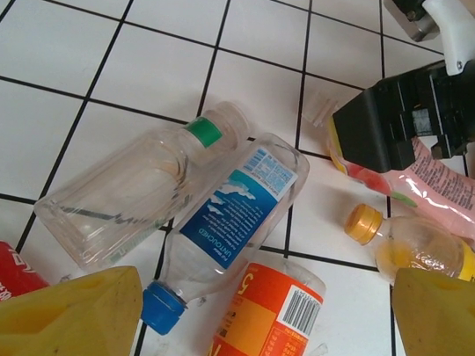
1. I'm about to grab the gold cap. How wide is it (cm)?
2.4 cm.
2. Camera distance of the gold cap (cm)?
27.9 cm.
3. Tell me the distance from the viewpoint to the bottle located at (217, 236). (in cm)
23.1 cm.
